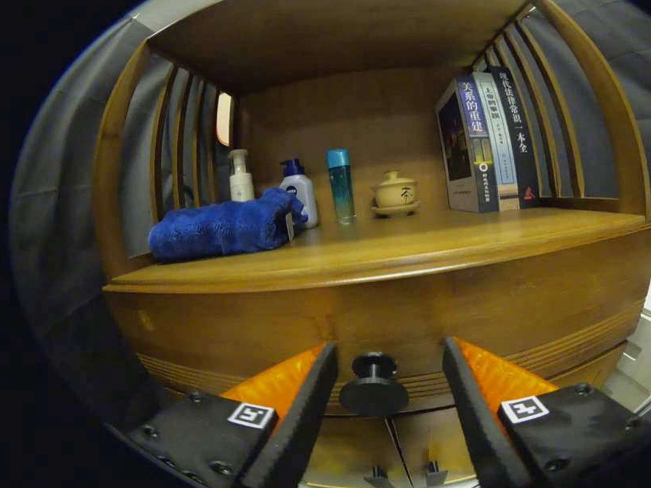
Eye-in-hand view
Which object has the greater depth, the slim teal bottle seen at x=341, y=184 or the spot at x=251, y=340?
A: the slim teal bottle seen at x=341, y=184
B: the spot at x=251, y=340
A
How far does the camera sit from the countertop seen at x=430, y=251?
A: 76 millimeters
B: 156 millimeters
B
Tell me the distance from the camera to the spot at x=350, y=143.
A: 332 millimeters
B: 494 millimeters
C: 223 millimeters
B
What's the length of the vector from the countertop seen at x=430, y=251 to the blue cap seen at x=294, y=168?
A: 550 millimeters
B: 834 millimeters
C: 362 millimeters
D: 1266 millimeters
C
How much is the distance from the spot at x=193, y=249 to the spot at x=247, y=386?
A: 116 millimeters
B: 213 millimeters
B
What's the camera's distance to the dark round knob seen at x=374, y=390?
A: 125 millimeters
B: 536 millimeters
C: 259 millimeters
A
